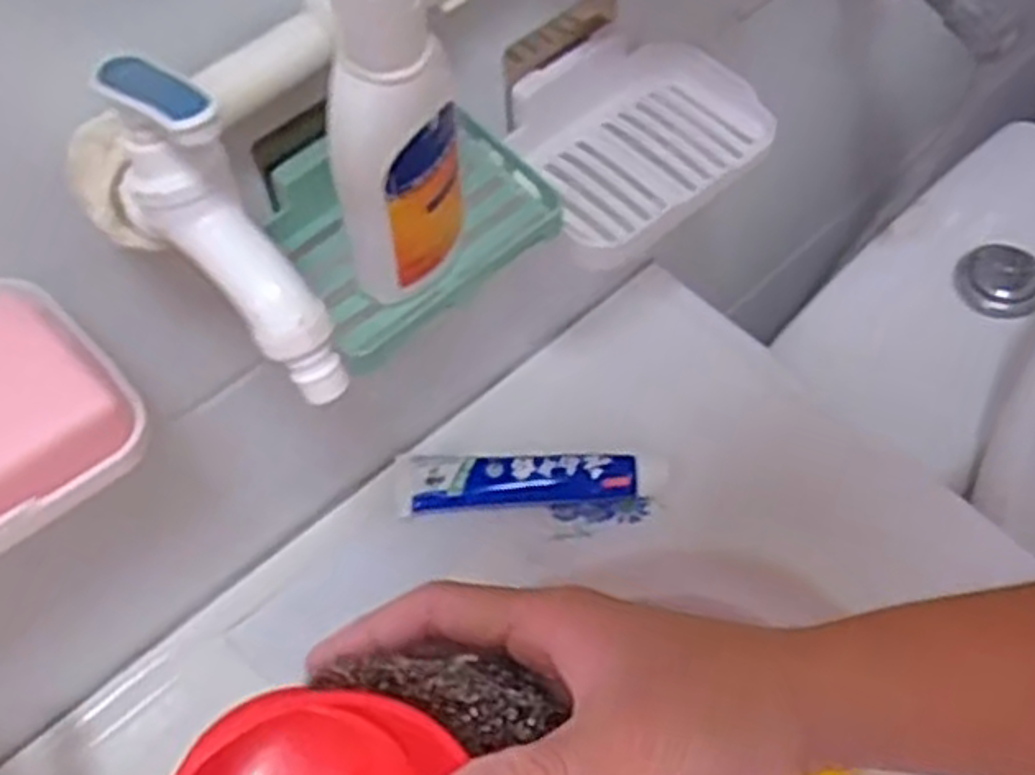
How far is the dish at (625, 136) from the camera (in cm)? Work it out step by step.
Edges: (566, 237), (754, 90)
True size ≈ 12.2 cm
Apparent size = √((754 - 566)² + (237 - 90)²) = 239 px
Focal length ≈ 1100 px
Depth = focal length × true size / apparent size = 1100 × 12.2 / 239 = 56.2 cm
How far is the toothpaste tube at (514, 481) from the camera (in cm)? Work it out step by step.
Edges: (398, 484), (661, 484)
True size ≈ 16.4 cm
Apparent size = 661 - 398 = 263 px
Depth = focal length × true size / apparent size = 1100 × 16.4 / 263 = 68.6 cm
